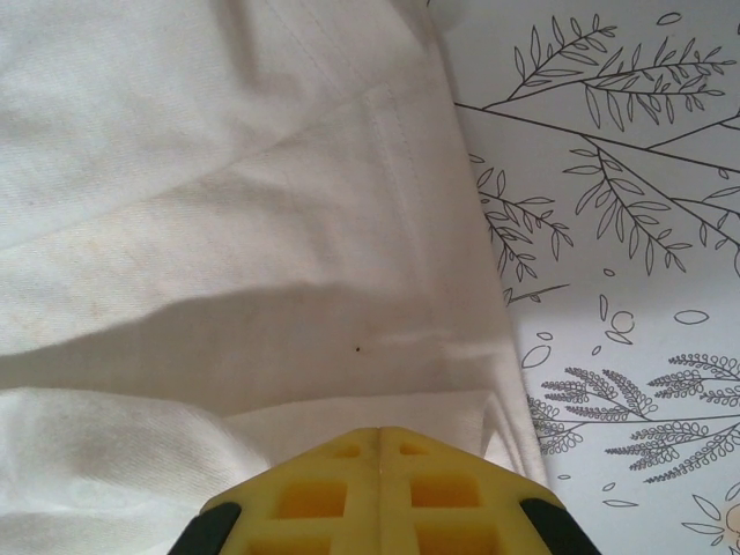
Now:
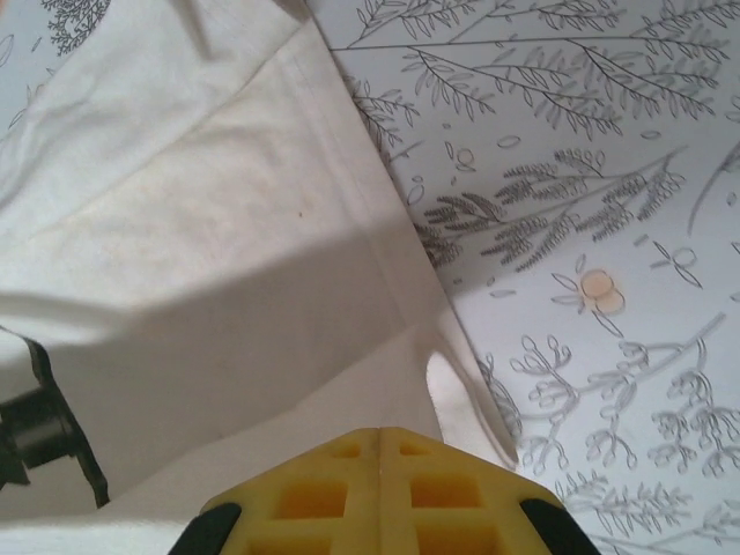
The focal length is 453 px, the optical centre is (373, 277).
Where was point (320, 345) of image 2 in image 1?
hidden
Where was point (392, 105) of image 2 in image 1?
[534, 220]
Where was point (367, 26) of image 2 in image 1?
[525, 82]
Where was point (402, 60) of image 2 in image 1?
[569, 155]
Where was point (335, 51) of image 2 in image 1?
[464, 109]
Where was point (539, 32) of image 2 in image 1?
out of view
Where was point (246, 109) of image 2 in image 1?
[292, 161]
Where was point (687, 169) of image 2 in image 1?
out of view
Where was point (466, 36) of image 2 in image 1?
[678, 146]
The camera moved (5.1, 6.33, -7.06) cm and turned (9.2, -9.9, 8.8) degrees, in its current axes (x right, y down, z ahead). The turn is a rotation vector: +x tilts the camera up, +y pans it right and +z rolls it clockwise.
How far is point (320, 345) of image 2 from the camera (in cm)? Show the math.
In image 1: hidden, so can't triangulate
Estimated depth ≈ 19.2 cm
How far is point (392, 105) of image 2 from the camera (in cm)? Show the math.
In image 1: (534, 220)
Lens distortion: small
With the camera's turn undone = (534, 220) rotated by (-9.2, 9.9, -8.8) degrees = (620, 259)
Shift in x = 620 − 392 = 228 px
Pixels from centre = 620 − 373 = 247 px
Depth = (focal length × move right − pixels from centre × move ahead) ÷ shift = (453 × 5.1 − 247 × (-7.06)) ÷ 228 = (2310.3 − (-1743.82)) ÷ 228 = 4054.12 ÷ 228 = 17.8 cm
